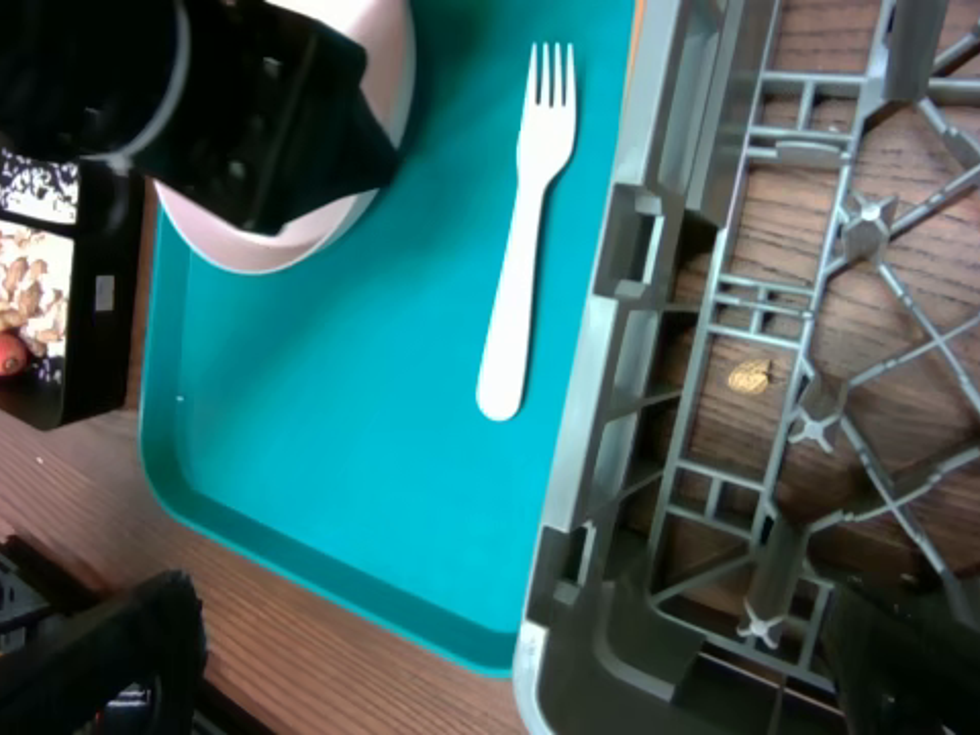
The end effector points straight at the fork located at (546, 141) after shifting 11 millimeters to the right and 41 millimeters up.
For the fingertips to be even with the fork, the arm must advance 220 millimeters.
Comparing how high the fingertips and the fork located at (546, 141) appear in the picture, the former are lower.
